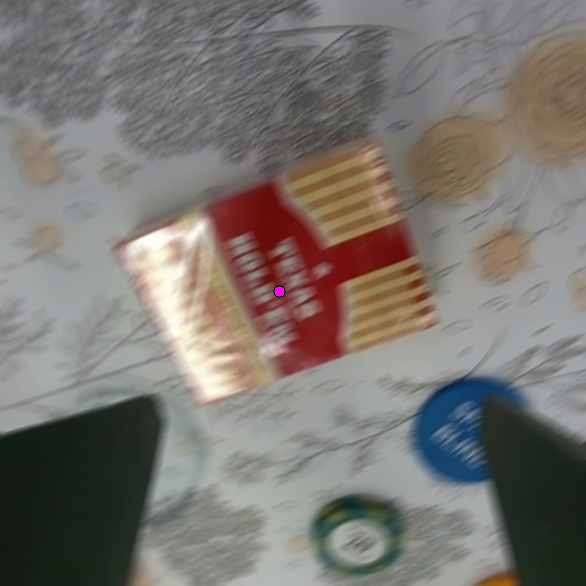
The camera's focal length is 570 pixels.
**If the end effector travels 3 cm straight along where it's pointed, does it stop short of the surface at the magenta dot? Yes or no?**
Yes

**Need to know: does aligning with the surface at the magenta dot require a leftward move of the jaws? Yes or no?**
Yes

